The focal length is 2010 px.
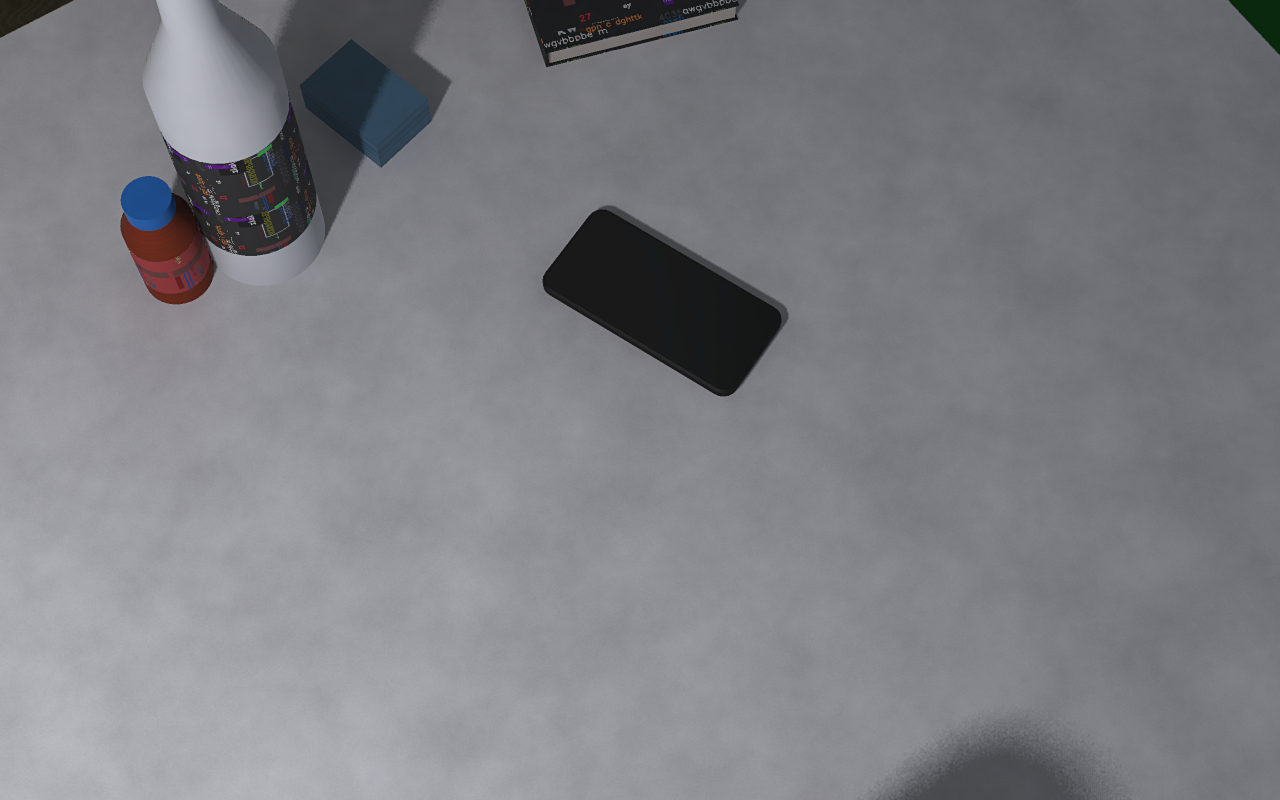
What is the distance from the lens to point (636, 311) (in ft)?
4.12

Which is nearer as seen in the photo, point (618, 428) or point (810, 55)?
point (618, 428)

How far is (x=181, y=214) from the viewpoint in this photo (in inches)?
47.44

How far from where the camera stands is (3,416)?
1234 millimetres

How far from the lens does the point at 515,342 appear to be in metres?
1.26

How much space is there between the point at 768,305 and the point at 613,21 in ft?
0.75

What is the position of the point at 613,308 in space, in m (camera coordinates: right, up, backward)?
(-0.017, 0.057, -1.258)

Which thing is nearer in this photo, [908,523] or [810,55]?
[908,523]

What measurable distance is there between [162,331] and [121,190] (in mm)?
108

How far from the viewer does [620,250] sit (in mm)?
1275

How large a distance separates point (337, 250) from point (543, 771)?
364 mm

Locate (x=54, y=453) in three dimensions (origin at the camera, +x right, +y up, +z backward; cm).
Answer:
(-35.7, -3.3, -122.4)

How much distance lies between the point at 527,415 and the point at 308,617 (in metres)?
0.18

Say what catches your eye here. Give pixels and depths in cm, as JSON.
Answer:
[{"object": "bottle", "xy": [165, 241], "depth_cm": 120.1}]

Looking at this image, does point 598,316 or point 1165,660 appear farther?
point 598,316

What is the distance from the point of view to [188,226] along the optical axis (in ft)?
3.97

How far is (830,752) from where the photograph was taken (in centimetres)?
115.2

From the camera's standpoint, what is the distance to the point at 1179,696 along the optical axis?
1166mm
